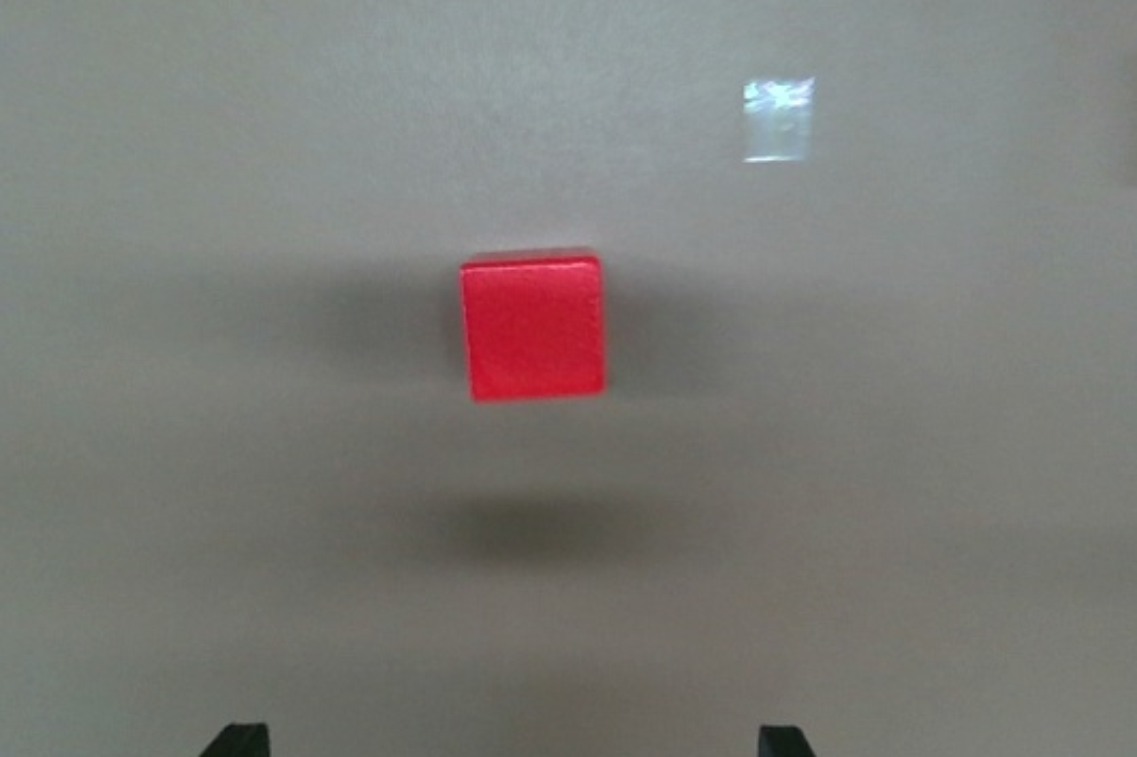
Q1. What gripper opening do I need for the red cube? Use a full sentence.
A1. A grasp on the red cube requires a jaw opening of about 5.1 cm.

